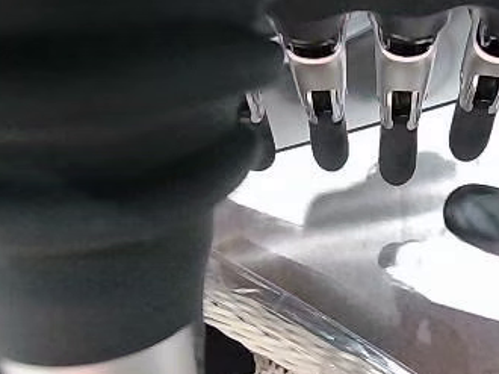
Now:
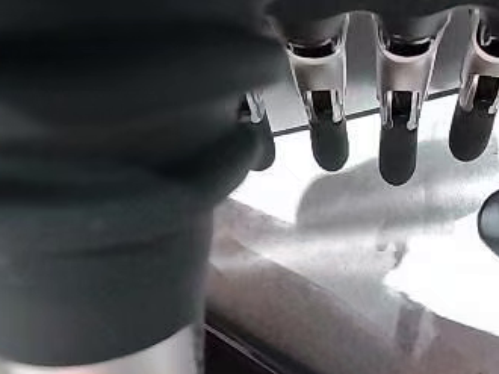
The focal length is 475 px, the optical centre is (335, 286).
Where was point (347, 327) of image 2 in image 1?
[343, 305]
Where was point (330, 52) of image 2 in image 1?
on the gripper
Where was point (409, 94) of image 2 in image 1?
on the gripper
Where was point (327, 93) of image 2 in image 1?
on the gripper
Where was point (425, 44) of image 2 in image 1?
on the gripper
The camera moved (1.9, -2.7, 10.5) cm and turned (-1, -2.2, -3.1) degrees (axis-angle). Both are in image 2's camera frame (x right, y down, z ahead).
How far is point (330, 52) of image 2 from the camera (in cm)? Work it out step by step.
Same point in image 1: it moves with the camera, so can't triangulate
Depth by eye ≈ 14.1 cm
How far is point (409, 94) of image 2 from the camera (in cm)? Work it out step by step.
Same point in image 1: it moves with the camera, so can't triangulate
Depth by eye ≈ 15.4 cm
